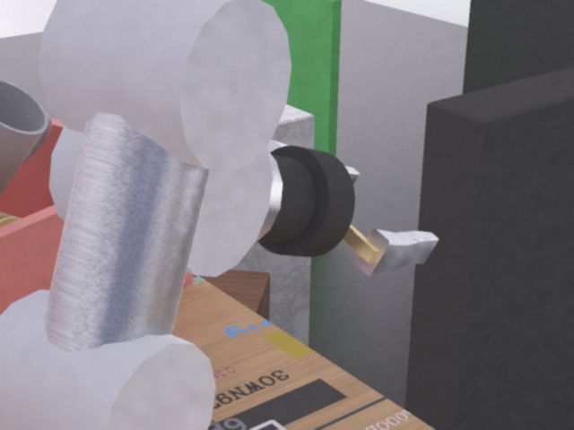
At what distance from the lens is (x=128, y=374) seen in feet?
1.659

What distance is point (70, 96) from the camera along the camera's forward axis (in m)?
0.530

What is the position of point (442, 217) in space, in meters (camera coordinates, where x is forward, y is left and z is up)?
(1.404, -0.212, -0.003)

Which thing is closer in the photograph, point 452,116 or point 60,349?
point 60,349

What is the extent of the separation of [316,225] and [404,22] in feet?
17.816

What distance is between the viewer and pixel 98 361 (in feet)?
1.695

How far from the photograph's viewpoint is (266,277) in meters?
1.948

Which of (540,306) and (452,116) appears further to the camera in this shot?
(540,306)

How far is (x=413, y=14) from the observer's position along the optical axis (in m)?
6.154

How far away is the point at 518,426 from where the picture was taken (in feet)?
5.261

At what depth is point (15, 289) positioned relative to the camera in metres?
0.727

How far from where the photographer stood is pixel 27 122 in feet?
2.848

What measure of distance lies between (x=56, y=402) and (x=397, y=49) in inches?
197.36

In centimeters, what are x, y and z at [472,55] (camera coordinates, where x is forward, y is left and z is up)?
(339.7, -61.2, 52.6)

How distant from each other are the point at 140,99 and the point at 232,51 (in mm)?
51

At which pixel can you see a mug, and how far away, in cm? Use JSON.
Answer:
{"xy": [22, 118], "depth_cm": 87.0}

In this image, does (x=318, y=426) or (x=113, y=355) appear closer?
(x=113, y=355)

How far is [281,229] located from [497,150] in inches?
28.80
